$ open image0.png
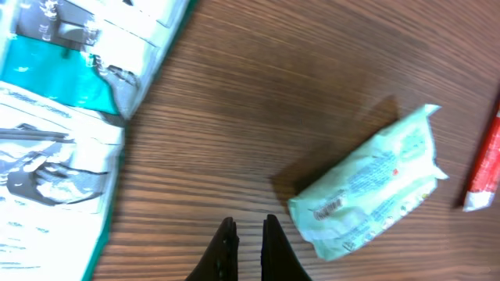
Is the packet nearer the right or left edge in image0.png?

right

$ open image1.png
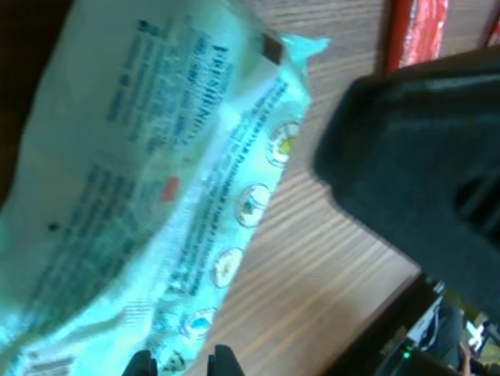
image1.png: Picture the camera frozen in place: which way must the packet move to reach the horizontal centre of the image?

right

